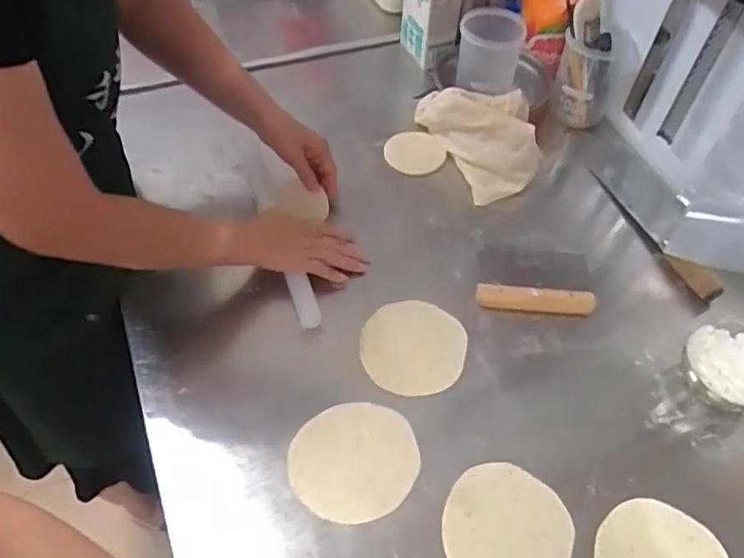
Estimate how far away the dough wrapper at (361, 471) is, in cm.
65.0
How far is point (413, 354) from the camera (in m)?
0.724
